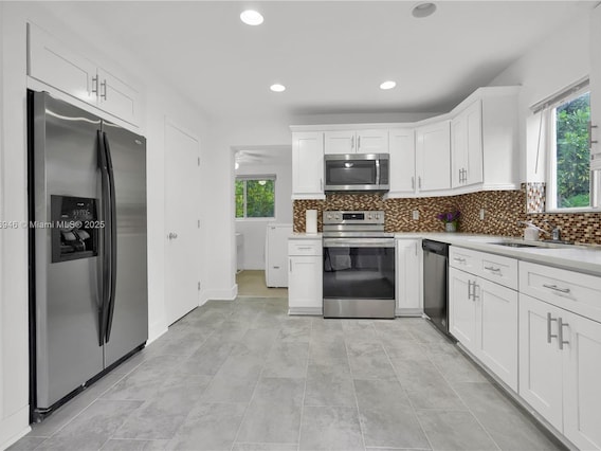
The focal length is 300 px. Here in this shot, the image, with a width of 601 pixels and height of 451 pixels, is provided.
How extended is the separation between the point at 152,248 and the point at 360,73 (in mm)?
2507

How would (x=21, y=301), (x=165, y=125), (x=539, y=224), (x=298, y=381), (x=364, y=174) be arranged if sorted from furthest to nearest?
(x=364, y=174) → (x=165, y=125) → (x=539, y=224) → (x=298, y=381) → (x=21, y=301)

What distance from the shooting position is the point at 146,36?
7.32 feet

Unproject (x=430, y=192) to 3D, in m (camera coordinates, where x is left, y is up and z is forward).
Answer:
(-1.52, 0.39, 3.44)

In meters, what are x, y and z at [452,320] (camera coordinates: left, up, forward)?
(-1.31, -0.81, 2.52)

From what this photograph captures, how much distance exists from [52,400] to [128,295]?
0.77 metres

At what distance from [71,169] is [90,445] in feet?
4.76

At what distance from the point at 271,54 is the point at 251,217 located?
14.8ft

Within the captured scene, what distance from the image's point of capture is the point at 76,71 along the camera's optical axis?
6.31ft

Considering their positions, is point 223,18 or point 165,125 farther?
point 165,125

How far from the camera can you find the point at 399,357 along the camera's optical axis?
7.59 feet

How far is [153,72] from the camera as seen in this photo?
9.16 ft

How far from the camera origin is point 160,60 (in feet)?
8.47

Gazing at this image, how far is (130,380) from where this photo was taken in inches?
80.2

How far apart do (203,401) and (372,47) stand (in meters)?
2.76

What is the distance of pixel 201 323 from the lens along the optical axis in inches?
124

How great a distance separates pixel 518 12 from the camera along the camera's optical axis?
6.32 feet

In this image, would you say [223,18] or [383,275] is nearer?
[223,18]

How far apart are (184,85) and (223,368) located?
268cm

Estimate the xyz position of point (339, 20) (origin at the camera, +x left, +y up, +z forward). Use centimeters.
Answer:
(-27, 140, 202)

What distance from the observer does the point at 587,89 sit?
78.2 inches

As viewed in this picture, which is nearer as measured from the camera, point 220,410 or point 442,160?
point 220,410

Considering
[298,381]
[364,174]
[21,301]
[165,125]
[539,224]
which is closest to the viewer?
[21,301]
